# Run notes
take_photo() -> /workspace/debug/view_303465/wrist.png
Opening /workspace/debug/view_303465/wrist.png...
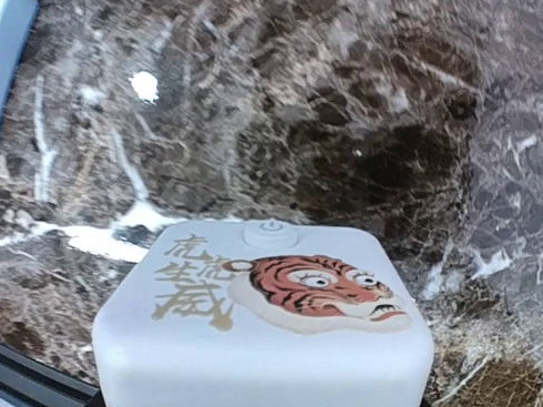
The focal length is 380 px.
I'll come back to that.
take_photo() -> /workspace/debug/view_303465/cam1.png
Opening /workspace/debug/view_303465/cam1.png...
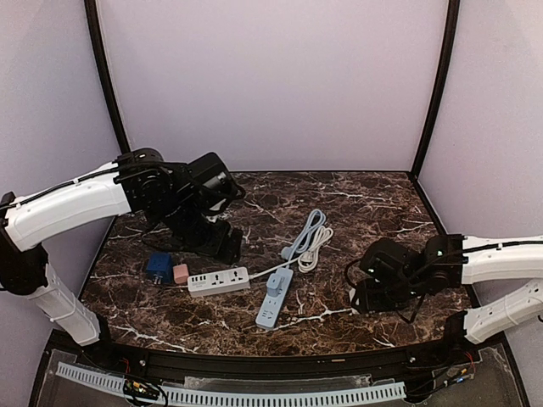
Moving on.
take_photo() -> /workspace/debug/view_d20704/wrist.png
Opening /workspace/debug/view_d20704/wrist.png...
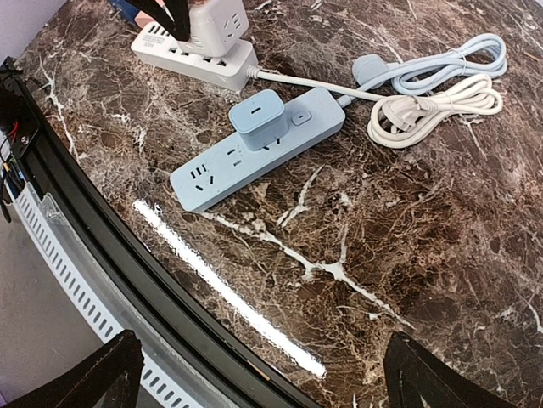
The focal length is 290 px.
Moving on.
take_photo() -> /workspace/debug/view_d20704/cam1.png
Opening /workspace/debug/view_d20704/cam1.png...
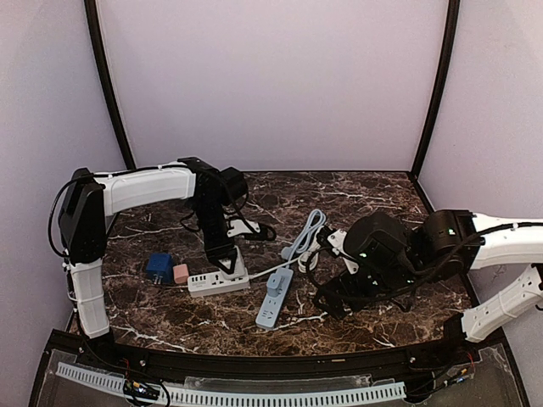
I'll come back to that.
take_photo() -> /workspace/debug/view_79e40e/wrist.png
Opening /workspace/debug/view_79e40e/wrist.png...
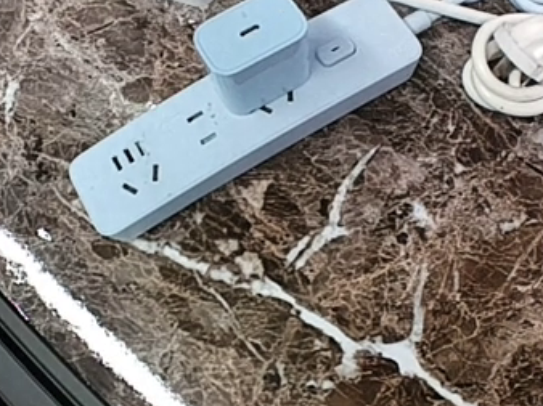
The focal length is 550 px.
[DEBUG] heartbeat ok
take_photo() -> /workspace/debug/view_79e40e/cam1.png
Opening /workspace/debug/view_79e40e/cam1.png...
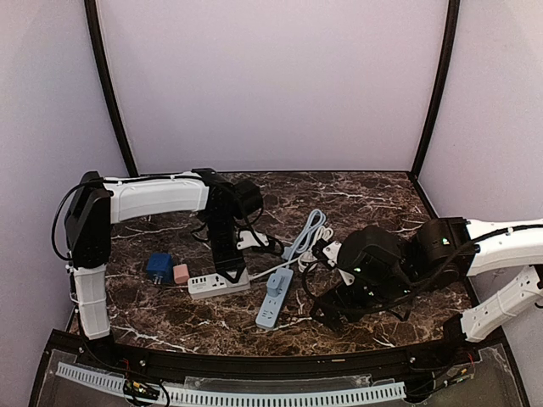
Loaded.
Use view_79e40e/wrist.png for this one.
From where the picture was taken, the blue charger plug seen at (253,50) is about 21 cm away.
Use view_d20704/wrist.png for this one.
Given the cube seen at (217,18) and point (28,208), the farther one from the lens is point (28,208).
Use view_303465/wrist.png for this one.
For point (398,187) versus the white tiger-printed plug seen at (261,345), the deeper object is point (398,187).
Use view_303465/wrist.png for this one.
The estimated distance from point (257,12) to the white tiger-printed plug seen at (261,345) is 14 cm.
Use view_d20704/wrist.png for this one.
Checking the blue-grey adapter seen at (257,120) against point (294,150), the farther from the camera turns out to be point (294,150).
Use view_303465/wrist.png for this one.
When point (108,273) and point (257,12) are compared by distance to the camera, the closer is point (257,12).
